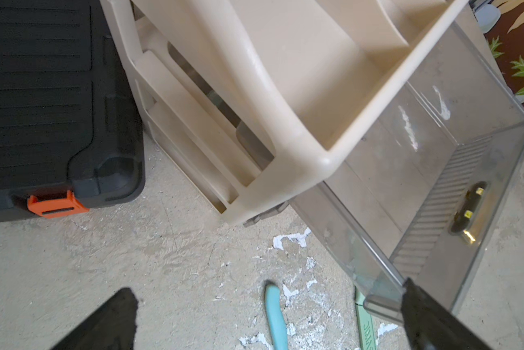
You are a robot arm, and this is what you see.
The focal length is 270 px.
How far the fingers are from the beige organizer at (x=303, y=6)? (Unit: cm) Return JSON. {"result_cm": 14.7}
